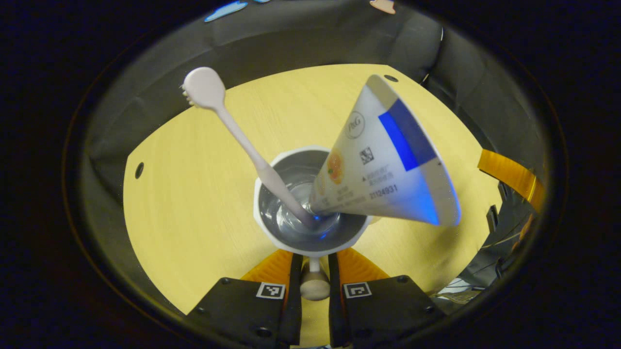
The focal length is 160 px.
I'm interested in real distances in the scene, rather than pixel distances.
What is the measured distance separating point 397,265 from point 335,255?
15.8 cm

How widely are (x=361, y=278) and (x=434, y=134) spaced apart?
0.397 meters

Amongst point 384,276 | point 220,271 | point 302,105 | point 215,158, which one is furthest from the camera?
point 302,105

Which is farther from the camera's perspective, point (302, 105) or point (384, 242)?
point (302, 105)

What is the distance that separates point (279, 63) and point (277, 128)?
33.1 cm

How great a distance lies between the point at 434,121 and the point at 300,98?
380 millimetres

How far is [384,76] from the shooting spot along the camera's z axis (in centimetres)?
40.3

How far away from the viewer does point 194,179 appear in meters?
0.237

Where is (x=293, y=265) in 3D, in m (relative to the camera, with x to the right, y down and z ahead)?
(-0.012, 0.074, 0.094)

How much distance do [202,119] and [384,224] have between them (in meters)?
0.483

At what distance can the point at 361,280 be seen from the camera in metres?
0.069

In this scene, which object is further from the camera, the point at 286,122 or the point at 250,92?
the point at 250,92

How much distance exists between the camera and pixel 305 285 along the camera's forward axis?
7.3cm

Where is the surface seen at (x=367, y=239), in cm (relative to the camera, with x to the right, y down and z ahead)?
(8.2, 10.4, 19.5)

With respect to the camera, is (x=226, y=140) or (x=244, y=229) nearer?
(x=244, y=229)

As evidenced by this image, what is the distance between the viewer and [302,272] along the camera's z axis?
91mm

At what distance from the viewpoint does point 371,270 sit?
0.261ft

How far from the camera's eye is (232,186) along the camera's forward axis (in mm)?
227

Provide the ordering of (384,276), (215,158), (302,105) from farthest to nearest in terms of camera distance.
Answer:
1. (302,105)
2. (215,158)
3. (384,276)

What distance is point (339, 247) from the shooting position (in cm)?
8.8

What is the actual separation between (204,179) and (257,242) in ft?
0.531

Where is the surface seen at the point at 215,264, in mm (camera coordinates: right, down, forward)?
(-155, 162, 174)

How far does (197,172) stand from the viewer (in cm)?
24.3
